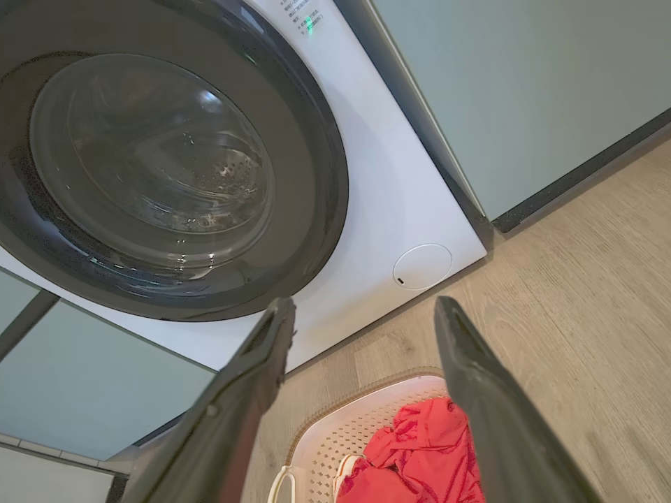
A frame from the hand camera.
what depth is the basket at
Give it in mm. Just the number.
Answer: 527
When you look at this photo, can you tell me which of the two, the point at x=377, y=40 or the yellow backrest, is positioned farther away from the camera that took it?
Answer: Not in frame
